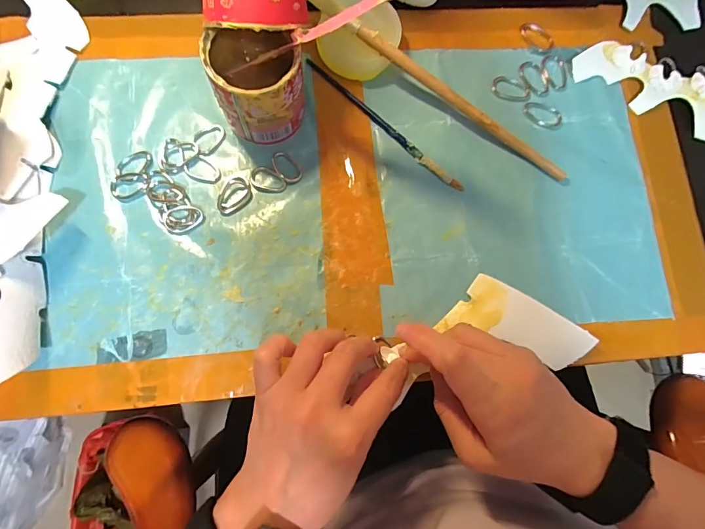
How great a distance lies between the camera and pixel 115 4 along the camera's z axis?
0.324 m

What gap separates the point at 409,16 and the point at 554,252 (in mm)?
240

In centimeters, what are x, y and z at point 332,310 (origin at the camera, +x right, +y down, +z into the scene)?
(-1.5, 3.5, 30.1)

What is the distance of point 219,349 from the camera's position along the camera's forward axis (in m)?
0.291

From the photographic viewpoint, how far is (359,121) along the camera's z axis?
1.077 ft

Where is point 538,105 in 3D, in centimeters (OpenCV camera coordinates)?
(16.3, -13.9, 34.7)

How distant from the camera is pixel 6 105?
284mm

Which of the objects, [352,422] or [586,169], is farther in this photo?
[586,169]

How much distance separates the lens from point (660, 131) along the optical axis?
349mm

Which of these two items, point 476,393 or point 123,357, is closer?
point 476,393

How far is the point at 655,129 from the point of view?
1.144 ft

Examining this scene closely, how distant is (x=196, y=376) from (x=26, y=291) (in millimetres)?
127

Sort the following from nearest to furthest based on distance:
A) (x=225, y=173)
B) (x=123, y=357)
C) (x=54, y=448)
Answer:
(x=123, y=357) < (x=225, y=173) < (x=54, y=448)

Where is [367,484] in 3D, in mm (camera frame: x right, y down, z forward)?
(15, 221, 397)

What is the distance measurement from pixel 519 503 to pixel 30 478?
1021 millimetres

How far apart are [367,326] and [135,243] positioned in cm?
18.6

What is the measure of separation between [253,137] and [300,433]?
21.7cm

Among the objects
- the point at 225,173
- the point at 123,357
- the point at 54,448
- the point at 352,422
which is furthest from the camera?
the point at 54,448

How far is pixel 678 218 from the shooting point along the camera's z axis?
334 mm

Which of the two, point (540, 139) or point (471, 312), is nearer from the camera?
point (471, 312)

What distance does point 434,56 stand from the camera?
0.344m

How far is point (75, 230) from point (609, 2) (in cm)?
50.3

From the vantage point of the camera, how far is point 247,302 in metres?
0.298
